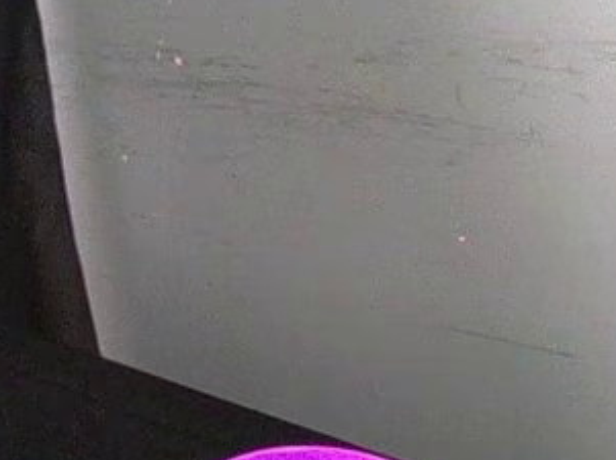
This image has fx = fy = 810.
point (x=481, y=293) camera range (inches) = 29.4
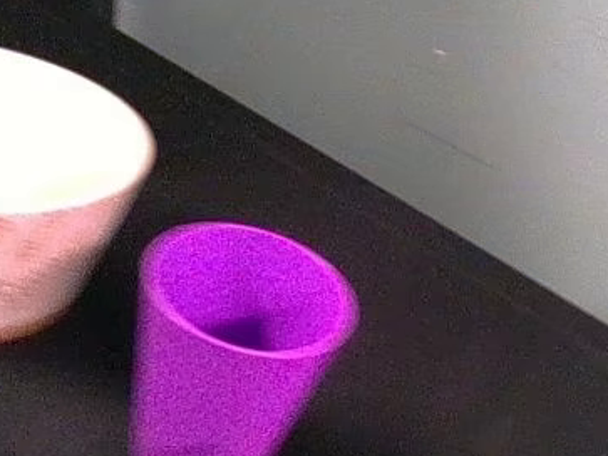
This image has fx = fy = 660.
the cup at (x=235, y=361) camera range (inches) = 7.1
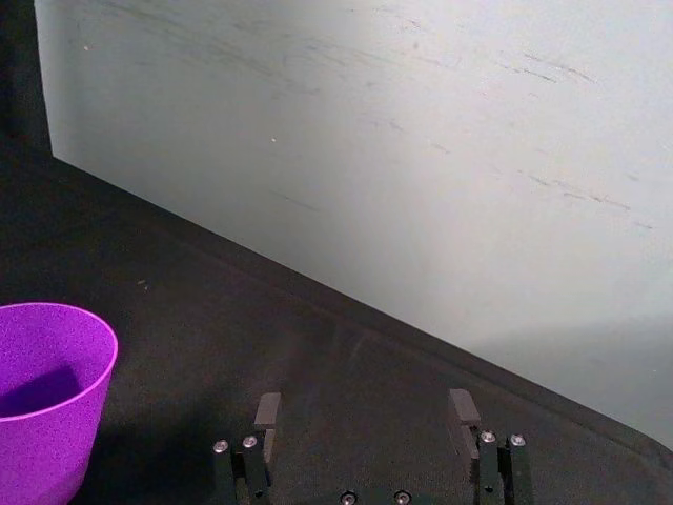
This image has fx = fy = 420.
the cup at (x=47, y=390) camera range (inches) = 7.9
